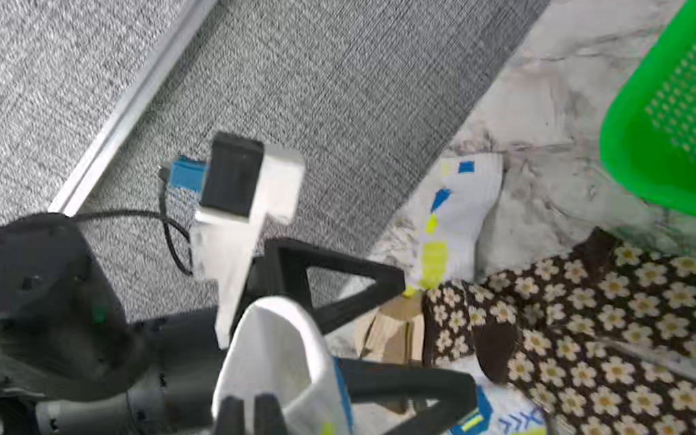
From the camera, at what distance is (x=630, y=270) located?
0.470 m

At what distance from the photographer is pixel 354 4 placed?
63.6 cm

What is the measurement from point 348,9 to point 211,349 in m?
0.529

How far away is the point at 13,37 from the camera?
1.508 feet

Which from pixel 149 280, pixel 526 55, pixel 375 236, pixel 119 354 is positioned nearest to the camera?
pixel 119 354

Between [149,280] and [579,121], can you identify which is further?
[149,280]

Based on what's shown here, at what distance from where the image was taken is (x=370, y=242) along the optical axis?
0.786m

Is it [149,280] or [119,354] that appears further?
[149,280]

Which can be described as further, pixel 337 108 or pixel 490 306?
pixel 337 108

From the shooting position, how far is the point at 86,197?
0.535m

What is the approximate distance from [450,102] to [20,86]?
2.039 ft

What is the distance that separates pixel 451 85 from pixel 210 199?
616 mm

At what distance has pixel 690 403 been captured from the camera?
40.8 cm

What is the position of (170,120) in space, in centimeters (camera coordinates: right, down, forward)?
(-24.1, -12.2, 57.8)

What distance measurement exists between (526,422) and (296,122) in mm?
418

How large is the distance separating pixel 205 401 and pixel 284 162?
11.8 centimetres

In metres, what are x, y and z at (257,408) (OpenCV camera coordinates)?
(-0.019, 0.034, 0.092)

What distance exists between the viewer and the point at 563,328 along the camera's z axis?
1.570 feet

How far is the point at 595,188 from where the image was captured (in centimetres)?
53.3

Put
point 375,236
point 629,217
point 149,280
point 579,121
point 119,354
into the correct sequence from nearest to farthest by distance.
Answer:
point 119,354, point 629,217, point 579,121, point 149,280, point 375,236

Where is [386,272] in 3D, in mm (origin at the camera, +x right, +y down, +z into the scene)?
(20, 31, 304)

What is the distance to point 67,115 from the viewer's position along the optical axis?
1.695 ft
